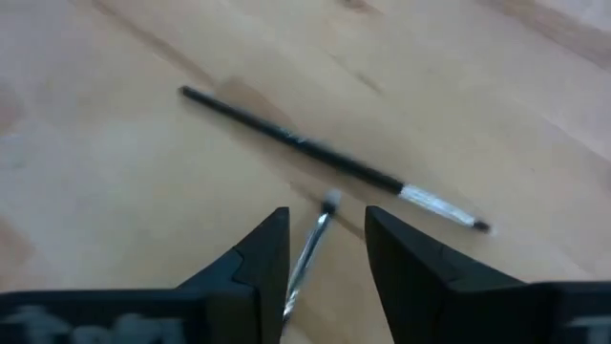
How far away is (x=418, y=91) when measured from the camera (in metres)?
0.140

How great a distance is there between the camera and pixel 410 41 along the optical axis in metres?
0.144

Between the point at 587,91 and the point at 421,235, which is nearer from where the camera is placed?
the point at 421,235

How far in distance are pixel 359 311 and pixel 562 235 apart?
9.1 centimetres

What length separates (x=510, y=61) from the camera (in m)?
0.140

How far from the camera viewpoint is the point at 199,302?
0.033 m

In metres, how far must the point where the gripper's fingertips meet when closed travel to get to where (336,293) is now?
0.038

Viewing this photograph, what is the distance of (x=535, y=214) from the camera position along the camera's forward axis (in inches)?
5.10

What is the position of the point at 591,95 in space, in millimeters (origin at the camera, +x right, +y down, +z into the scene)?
(128, -33, 137)

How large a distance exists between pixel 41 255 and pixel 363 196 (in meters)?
0.143

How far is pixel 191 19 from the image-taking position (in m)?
0.150

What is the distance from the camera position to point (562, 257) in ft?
0.415

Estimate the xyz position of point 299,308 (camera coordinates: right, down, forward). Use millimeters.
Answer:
(-2, 57, 128)

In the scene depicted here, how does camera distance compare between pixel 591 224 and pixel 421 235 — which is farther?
pixel 591 224

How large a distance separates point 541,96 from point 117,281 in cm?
20.3

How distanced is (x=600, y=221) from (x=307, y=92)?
0.136m

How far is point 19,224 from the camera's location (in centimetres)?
13.7

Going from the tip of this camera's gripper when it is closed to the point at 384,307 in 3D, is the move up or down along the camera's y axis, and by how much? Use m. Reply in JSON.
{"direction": "down", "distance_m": 0.021}

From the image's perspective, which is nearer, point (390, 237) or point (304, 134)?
point (390, 237)

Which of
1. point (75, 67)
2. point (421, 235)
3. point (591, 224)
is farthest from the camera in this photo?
point (75, 67)

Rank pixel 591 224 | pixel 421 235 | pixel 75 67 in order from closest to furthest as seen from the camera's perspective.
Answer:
1. pixel 421 235
2. pixel 591 224
3. pixel 75 67

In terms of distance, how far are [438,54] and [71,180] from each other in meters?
0.178

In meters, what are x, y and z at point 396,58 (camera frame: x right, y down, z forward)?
(0.043, -0.051, 0.143)

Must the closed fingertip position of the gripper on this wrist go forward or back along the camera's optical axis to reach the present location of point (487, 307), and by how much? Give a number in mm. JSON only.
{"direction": "back", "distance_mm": 61}

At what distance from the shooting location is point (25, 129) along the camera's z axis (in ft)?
0.474

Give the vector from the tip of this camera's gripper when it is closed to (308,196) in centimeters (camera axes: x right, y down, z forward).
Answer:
(-0.8, -0.7, 2.5)
